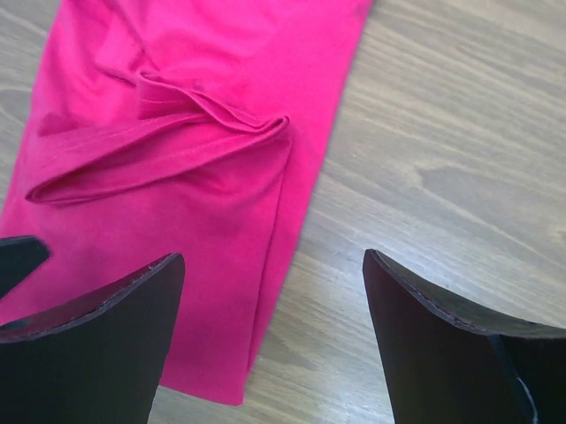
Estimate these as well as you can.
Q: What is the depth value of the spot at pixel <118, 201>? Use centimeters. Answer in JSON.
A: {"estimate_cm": 22.0}
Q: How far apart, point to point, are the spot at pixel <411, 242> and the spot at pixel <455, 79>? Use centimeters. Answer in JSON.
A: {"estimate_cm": 12.2}
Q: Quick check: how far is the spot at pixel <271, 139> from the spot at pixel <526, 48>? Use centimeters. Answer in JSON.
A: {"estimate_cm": 20.0}
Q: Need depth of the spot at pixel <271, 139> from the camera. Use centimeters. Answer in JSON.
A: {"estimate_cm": 22.1}
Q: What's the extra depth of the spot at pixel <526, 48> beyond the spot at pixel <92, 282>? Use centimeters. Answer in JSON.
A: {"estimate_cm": 3.4}
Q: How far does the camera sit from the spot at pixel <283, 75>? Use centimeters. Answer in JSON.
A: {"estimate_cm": 23.3}
